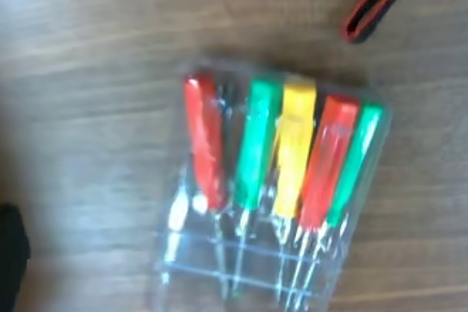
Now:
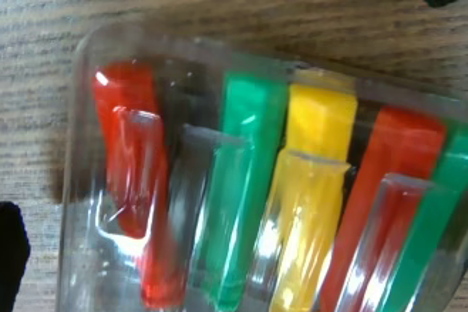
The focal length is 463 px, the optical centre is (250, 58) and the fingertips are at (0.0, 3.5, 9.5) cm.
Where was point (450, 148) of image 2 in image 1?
[363, 114]
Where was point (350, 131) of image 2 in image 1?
[314, 106]
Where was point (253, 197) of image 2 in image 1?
[266, 143]
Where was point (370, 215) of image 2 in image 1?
[325, 149]
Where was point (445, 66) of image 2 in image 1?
[363, 74]
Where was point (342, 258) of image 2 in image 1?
[311, 174]
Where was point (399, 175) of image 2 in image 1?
[338, 128]
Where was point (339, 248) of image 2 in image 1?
[310, 169]
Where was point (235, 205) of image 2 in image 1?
[257, 147]
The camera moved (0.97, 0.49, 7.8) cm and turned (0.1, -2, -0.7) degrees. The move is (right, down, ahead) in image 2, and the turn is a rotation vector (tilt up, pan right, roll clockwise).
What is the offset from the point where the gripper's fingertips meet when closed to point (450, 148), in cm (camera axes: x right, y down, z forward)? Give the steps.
Match in image 1: (363, 114)
Lens distortion: small
Without the rotation = (363, 114) rotated by (-0.1, 2, 0.7) degrees = (380, 117)
Disparity in x = 380 − 450 = -70 px
Pixels from centre = 380 − 250 = 130 px
Depth = (focal length × move right − pixels from centre × move ahead) / disparity = (463 × 0.97 − 130 × 7.8) / (-70) = (449.11 − 1014) / (-70) = -564.89 / (-70) = 8.1 cm
Right of the camera = (x − centre x) × depth / focal length = (450 − 250) × 8.1 / 463 = 3.5 cm
Down from the camera = (y − centre y) × depth / focal length = (148 − 58) × 8.1 / 463 = 1.6 cm
Offset = (right, down, depth) − fingertips = (3.5, 1.6, 8.1) − (0.0, 3.5, 9.5) = (3.5, -1.9, -1.4) cm
Would closing now pinch that exact spot? no
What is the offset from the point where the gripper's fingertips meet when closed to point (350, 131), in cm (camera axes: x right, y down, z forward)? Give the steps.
Match in image 1: (314, 106)
Lens distortion: small
Without the rotation = (314, 106) rotated by (-0.1, 2, 0.7) degrees = (330, 108)
Disparity in y = 108 − 131 = -23 px
Pixels from centre = 108 − 58 = 50 px
Depth = (focal length × move down − pixels from centre × move ahead) / disparity = (463 × 0.49 − 50 × 7.8) / (-23) = (226.87 − 390) / (-23) = -163.13 / (-23) = 7.1 cm
Right of the camera = (x − centre x) × depth / focal length = (350 − 250) × 7.1 / 463 = 1.5 cm
Down from the camera = (y − centre y) × depth / focal length = (131 − 58) × 7.1 / 463 = 1.1 cm
Offset = (right, down, depth) − fingertips = (1.5, 1.1, 7.1) − (0.0, 3.5, 9.5) = (1.5, -2.4, -2.4) cm
Would closing now pinch that exact spot? no
